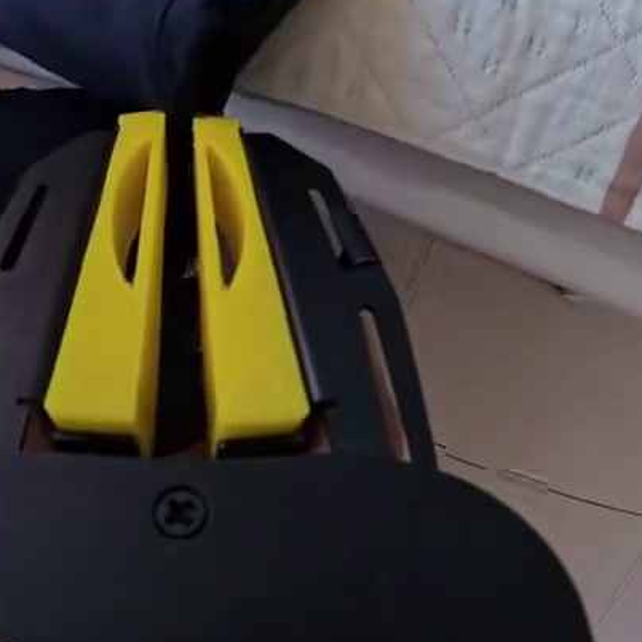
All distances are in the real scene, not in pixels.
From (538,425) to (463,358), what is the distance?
198 mm

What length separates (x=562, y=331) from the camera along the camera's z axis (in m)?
0.78

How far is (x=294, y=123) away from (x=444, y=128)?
87mm

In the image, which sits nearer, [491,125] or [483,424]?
[491,125]

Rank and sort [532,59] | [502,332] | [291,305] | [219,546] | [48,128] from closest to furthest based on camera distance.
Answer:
[219,546] → [291,305] → [532,59] → [48,128] → [502,332]

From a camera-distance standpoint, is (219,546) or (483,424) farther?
(483,424)

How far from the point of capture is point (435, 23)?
0.15 meters

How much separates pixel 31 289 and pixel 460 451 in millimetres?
833

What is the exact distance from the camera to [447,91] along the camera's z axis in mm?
168

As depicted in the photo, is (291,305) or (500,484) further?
(500,484)

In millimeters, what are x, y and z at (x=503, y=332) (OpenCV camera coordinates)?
(319, 34, 786)

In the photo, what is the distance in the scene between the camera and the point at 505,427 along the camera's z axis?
80.0cm

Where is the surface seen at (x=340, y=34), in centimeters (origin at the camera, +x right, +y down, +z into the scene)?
(1.5, -11.7, 16.4)

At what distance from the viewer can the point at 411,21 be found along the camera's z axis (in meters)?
0.15

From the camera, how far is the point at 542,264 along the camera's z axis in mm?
281

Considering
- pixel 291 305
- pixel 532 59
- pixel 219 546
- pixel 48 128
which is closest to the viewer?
pixel 219 546

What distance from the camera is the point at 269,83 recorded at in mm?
192

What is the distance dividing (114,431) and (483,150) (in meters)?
0.18

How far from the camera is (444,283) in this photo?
2.563 feet

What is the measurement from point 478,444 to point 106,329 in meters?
0.83

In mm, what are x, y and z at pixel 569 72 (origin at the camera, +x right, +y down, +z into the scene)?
(104, -85, 148)

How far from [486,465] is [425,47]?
31.03 inches

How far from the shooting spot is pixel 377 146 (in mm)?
221
